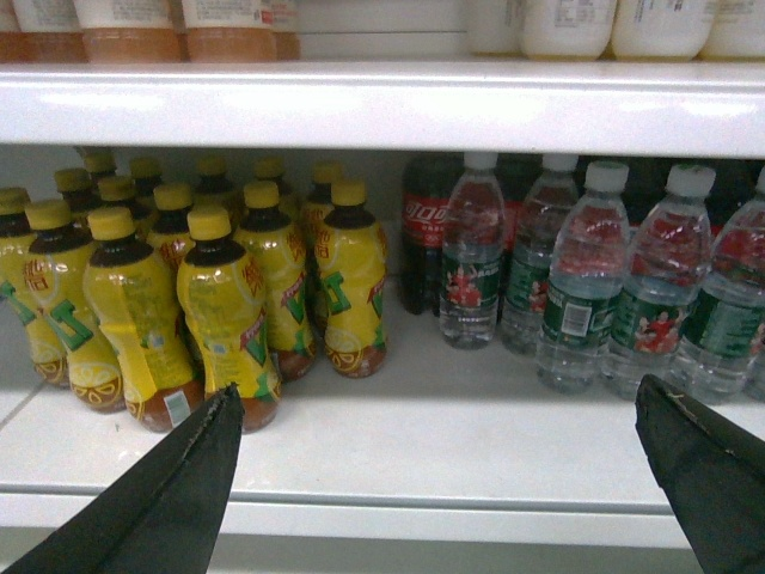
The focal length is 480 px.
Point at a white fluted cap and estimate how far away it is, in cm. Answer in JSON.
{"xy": [556, 162], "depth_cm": 44.2}
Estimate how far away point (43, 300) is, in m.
0.39
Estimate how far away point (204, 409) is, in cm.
8.7
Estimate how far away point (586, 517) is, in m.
0.38
